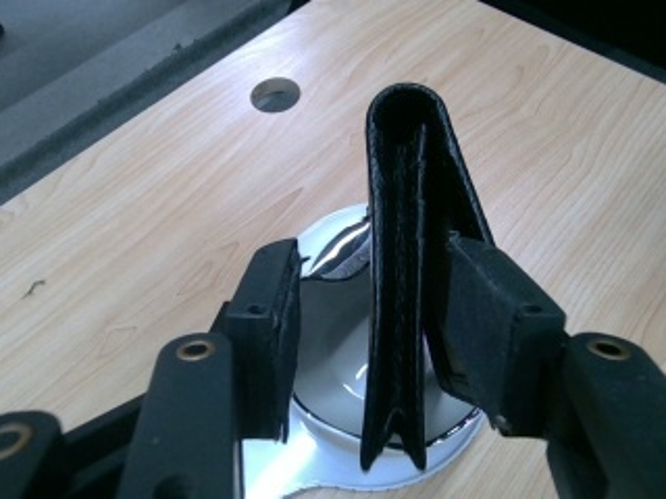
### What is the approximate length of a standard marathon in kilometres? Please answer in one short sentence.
A standard marathon is approximately 42.2 kilometres long.

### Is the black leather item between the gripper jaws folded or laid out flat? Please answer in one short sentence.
The black leather item is folded.

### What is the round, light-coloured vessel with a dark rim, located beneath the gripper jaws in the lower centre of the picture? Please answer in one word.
Bowl

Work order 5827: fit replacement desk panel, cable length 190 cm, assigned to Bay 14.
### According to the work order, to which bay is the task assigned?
Bay 14

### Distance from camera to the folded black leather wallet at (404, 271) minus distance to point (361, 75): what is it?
approx. -34.0cm

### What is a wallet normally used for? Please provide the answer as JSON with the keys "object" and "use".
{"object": "wallet", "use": "carrying money and cards"}

